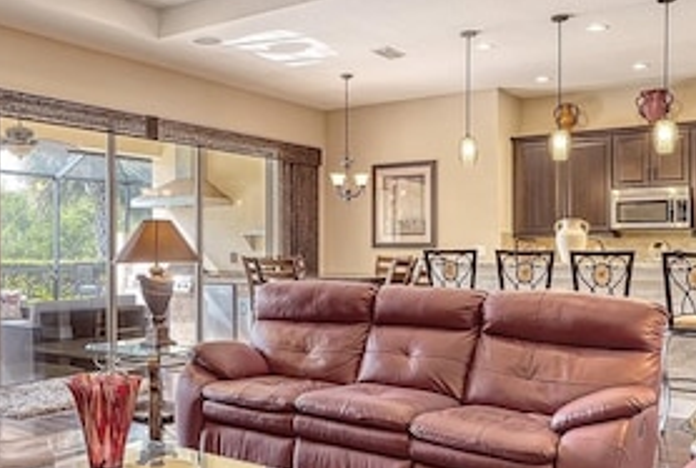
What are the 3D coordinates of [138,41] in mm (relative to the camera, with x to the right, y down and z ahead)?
(-1709, -1575, 6108)

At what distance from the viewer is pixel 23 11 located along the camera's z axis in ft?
17.6

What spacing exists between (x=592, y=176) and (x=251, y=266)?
395cm

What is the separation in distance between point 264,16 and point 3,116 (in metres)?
2.19

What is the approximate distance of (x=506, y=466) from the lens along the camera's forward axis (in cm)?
284

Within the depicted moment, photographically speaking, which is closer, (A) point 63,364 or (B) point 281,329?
(B) point 281,329

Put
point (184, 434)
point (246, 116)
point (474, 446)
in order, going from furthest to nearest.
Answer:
point (246, 116), point (184, 434), point (474, 446)

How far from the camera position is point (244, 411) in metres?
3.58

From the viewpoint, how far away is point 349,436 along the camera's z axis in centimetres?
326

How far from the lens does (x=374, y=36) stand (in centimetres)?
597

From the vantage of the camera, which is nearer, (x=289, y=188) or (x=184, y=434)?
(x=184, y=434)

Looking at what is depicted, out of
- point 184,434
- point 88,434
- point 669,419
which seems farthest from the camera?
point 669,419

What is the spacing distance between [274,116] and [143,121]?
6.28ft

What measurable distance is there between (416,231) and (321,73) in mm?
2212

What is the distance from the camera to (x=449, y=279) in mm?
5798

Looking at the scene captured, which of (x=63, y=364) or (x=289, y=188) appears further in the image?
(x=289, y=188)

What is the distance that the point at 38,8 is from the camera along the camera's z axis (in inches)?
208

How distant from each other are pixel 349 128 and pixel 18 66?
411cm

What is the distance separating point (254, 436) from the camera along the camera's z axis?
11.7 ft

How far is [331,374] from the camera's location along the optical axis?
390 centimetres

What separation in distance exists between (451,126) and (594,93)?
1567 millimetres

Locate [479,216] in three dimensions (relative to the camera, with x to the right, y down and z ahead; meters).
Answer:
(1.43, -0.19, 8.13)

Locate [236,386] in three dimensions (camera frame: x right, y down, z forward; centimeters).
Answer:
(-55, 76, 370)
